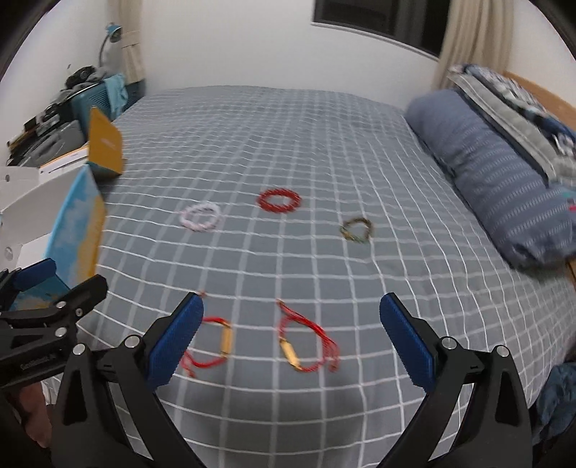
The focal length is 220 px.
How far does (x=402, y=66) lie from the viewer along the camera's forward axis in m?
0.789

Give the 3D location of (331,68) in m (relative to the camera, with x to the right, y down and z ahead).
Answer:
(0.184, -0.824, 0.864)

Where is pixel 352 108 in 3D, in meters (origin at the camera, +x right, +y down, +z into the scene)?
(0.263, -0.563, 0.848)

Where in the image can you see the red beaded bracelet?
(278,200)

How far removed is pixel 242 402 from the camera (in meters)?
0.173

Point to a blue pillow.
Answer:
(496, 172)

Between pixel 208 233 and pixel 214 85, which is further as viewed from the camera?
pixel 214 85

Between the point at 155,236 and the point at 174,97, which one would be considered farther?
the point at 174,97

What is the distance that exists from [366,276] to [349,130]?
643 millimetres

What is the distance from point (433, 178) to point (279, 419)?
0.716 m

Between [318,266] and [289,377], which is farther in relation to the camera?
[318,266]

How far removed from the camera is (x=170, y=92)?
0.882 m

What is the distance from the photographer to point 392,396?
0.184m

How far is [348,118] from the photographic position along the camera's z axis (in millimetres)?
806

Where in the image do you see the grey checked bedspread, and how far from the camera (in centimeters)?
[324, 151], 60.0 centimeters

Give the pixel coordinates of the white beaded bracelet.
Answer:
(201,216)

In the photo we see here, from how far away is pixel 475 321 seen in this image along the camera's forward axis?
25.0cm

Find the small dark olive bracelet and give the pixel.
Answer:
(356,230)

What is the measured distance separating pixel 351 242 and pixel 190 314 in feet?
0.953

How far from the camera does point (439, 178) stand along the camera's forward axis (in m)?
0.593

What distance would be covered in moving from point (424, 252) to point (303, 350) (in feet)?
0.877

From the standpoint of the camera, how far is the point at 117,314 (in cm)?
21.3
